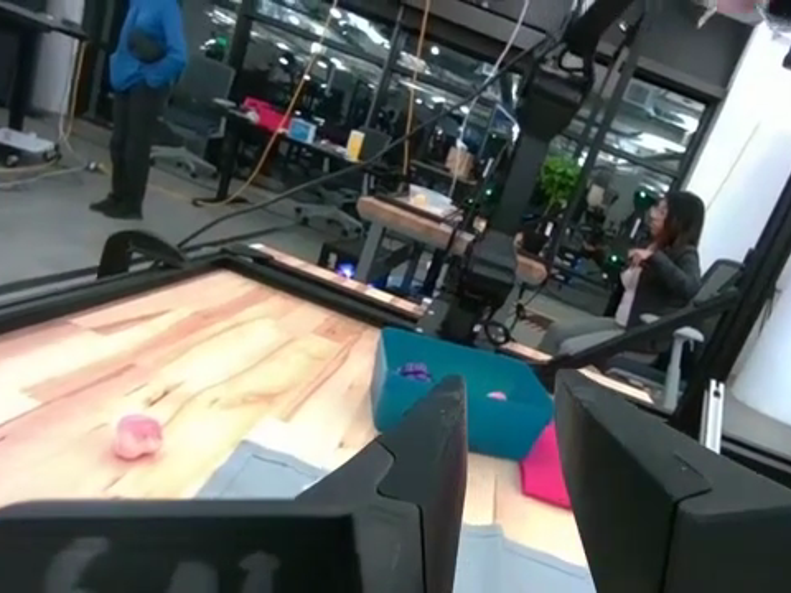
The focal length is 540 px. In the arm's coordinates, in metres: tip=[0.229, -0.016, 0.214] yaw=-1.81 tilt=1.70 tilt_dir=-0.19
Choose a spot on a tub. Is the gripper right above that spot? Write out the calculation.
Tub: at (501, 429)
Spot straight below the gripper: below the image
Gap right in the image: about 0.104 m
Gap up in the image: about 0.400 m
Image right, in the arm's axes = (cos(yaw), sin(yaw)) = (cos(-1.81), sin(-1.81)) = (-0.237, -0.972)
Image up, in the arm's axes = (-sin(yaw), cos(yaw)) = (0.972, -0.237)
Move = gap right * image right + gap up * image up = 0.104 * (-0.237, -0.972) + 0.400 * (0.972, -0.237) = (0.364, -0.196) m
Target = tip + move = (0.229, -0.016) + (0.364, -0.196) = (0.593, -0.212) m
Length of the move = sqrt(0.364^2 + (-0.196)^2) = 0.413 m
Lined up (within 0.02 m)? 0.413 >= 0.02, so no
